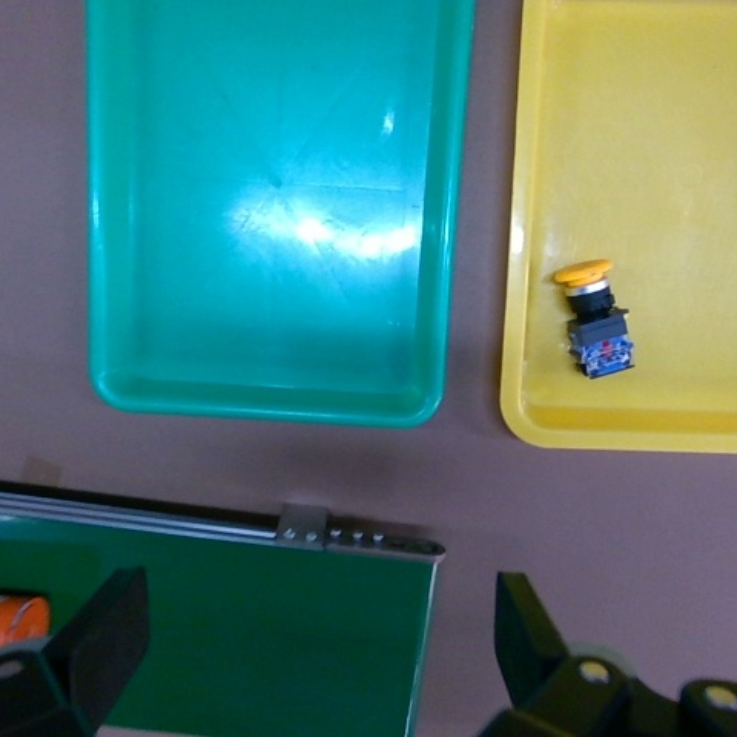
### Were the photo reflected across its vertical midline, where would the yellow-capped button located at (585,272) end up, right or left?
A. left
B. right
A

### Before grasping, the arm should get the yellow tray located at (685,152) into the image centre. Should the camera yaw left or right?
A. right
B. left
A

